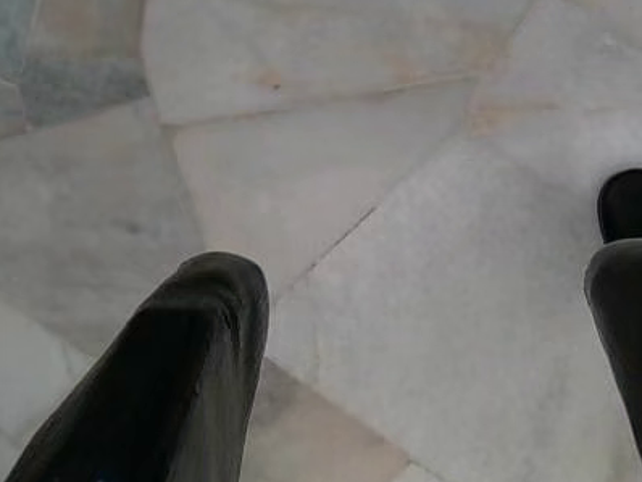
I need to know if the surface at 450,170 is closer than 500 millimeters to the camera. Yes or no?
No

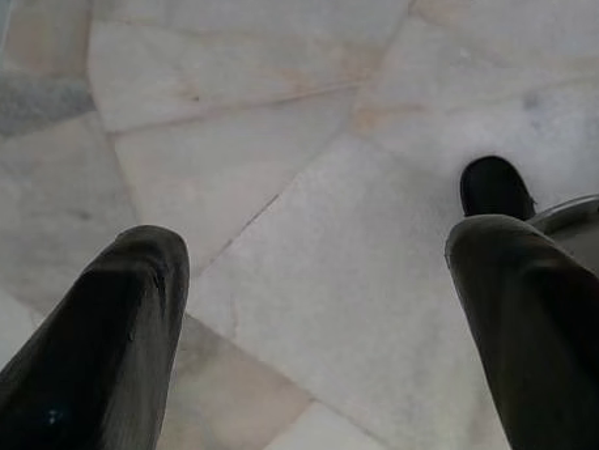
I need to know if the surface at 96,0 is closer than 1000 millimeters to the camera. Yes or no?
Yes

